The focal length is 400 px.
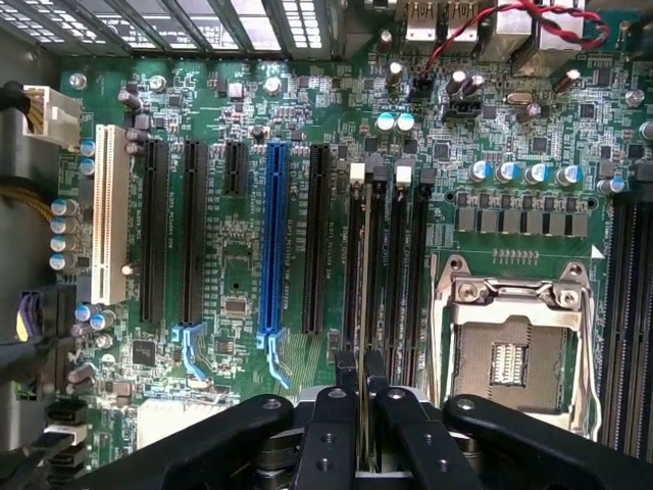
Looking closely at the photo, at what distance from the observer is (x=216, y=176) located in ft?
0.658

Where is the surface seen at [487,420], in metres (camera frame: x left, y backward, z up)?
(-0.039, -0.096, -0.041)

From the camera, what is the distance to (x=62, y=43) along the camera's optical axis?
0.624 ft

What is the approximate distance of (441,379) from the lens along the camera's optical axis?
0.194 m

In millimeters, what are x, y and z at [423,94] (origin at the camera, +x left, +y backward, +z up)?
(-46, -187, 73)

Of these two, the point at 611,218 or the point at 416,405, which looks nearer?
the point at 416,405

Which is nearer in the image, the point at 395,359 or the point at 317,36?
the point at 317,36

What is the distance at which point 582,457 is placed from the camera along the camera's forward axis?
0.257 ft

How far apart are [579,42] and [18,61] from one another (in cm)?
24.8

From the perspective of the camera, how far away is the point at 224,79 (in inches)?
7.77

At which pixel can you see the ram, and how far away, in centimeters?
(359,296), 19.4 centimeters

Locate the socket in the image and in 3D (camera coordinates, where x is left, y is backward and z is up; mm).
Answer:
(510, 352), at (-89, -192, -49)

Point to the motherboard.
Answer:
(236,256)

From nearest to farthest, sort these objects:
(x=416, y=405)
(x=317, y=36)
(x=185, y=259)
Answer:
(x=416, y=405)
(x=317, y=36)
(x=185, y=259)

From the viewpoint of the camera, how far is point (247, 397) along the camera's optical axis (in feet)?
0.668

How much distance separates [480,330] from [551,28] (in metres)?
0.131

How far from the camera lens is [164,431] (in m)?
0.201

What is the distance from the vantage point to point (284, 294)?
0.200 metres

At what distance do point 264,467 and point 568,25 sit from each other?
0.628 feet

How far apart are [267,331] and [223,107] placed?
0.112m
